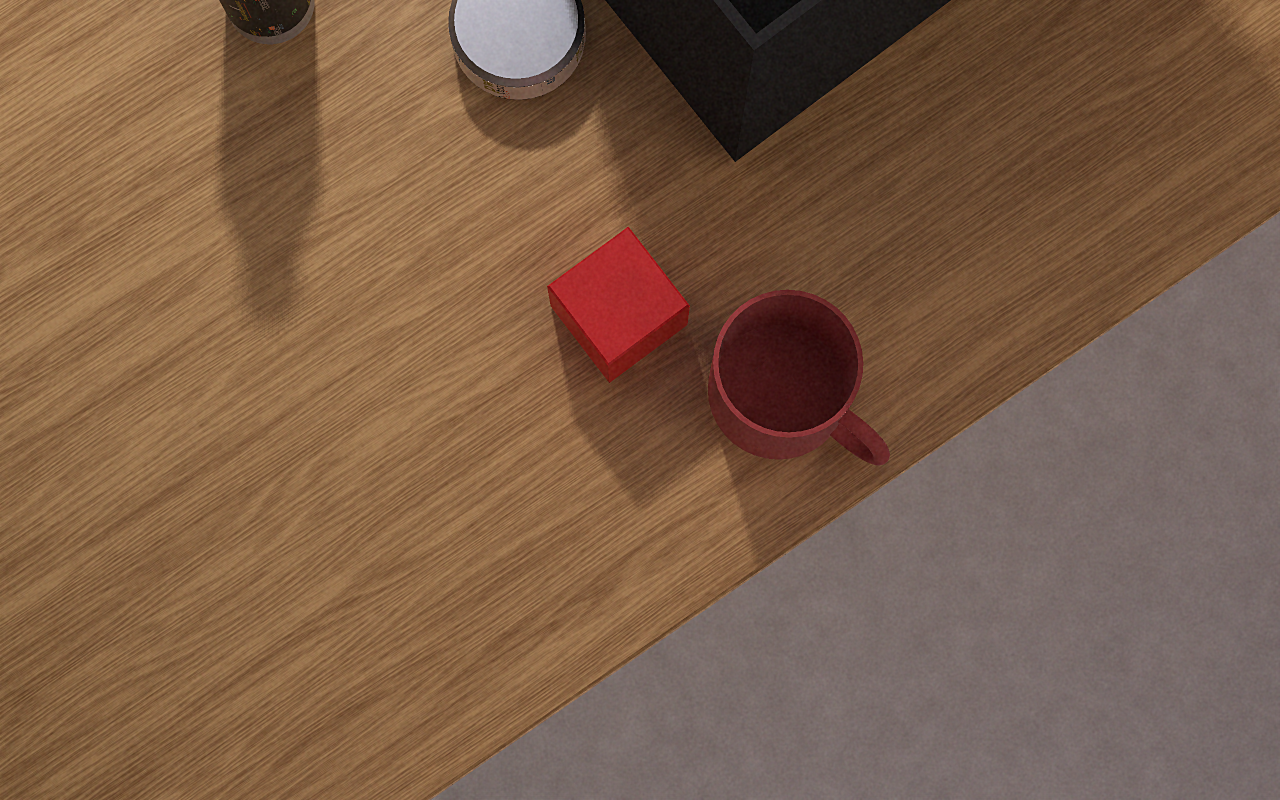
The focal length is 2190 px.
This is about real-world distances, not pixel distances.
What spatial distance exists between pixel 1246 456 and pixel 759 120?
45.32 inches

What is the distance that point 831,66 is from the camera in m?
1.33

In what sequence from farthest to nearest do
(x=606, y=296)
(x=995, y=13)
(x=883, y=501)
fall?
1. (x=883, y=501)
2. (x=995, y=13)
3. (x=606, y=296)

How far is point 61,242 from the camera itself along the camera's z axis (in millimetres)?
1374

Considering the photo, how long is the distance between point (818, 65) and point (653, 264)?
6.04 inches

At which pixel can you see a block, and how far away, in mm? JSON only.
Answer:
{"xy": [618, 304], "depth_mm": 1306}

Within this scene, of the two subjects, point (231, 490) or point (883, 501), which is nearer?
point (231, 490)

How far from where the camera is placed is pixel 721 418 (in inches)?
52.00

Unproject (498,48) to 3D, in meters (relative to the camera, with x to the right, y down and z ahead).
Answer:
(-0.088, -0.218, 1.359)

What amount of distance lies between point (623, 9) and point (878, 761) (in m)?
1.10

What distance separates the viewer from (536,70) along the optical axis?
4.450 ft

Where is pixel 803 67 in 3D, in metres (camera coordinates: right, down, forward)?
(0.096, -0.194, 1.282)

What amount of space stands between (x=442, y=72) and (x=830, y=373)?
1.022ft

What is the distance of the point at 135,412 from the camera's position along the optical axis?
4.449 feet

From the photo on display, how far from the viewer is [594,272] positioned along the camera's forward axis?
130.9 cm

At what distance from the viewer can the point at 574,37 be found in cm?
136.0

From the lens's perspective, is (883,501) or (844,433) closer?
(844,433)

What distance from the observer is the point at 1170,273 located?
1.37 metres
